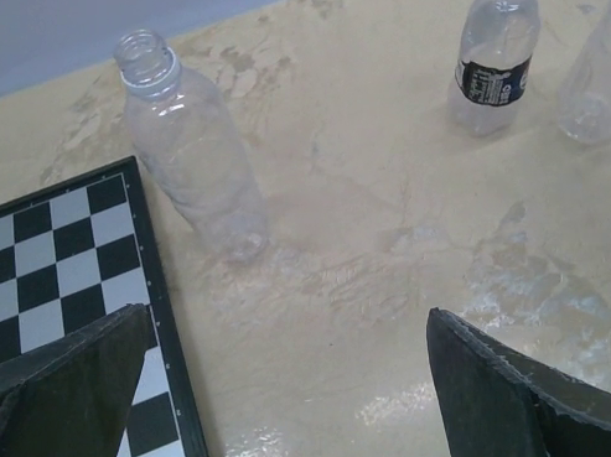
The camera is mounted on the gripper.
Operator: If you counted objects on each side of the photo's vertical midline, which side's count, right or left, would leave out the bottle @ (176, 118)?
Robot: right
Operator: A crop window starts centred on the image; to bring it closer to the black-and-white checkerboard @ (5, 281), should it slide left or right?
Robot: left
